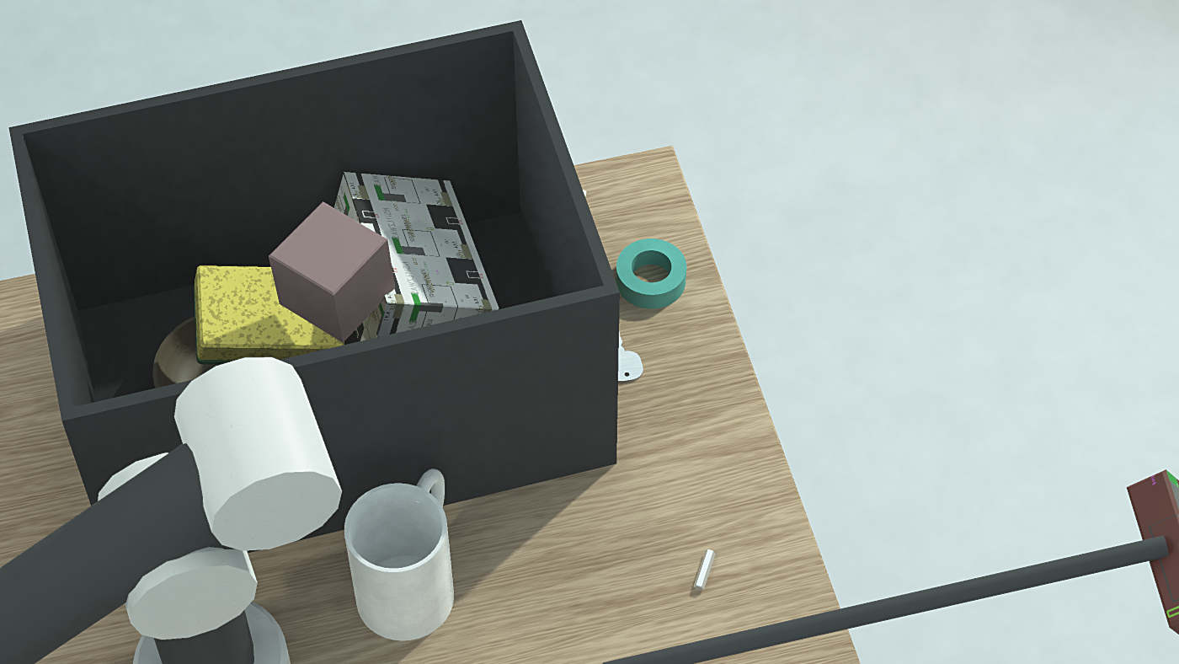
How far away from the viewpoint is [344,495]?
1.677 m

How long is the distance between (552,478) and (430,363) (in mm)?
204

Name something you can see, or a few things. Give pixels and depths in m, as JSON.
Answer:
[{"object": "block", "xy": [332, 271], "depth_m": 1.605}]

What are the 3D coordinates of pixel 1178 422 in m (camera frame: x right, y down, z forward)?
(0.684, 0.105, 2.679)

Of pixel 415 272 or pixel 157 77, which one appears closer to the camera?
pixel 415 272

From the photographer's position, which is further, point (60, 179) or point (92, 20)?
point (92, 20)

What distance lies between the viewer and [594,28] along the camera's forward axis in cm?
303.4

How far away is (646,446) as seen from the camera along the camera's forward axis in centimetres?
175.6

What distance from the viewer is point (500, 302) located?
1.830 metres

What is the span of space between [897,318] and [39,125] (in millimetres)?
1355

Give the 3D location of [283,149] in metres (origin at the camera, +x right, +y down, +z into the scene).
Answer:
(-0.231, -0.138, 1.740)

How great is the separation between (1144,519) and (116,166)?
81.1 cm

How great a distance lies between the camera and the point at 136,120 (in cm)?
167.0

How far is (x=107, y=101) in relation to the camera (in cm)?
296.2

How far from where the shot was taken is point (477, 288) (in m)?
1.700

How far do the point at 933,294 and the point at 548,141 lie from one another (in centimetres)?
121.3

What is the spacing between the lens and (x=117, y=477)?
1475 mm

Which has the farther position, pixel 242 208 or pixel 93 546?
pixel 242 208
